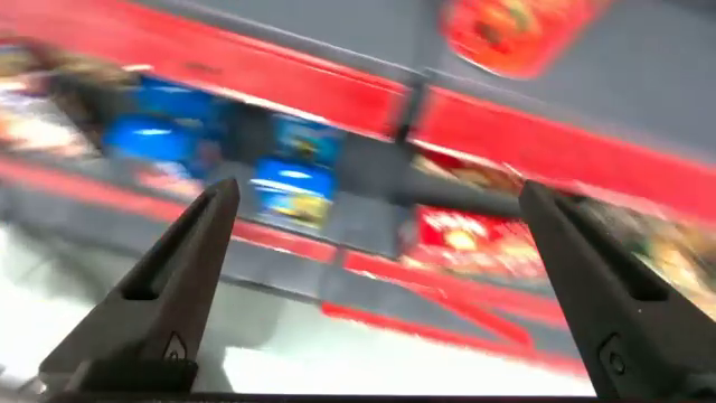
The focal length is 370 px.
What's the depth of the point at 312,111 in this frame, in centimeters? Close to 23.5 cm.
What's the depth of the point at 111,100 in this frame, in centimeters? Somewhere near 59.3 cm.
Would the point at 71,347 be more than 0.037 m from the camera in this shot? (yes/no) yes
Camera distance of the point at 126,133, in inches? 17.6 in from the camera.
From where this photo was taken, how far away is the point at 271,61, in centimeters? Roughly 21.7 cm.
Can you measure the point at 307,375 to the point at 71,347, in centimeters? Approximately 96.4 cm.
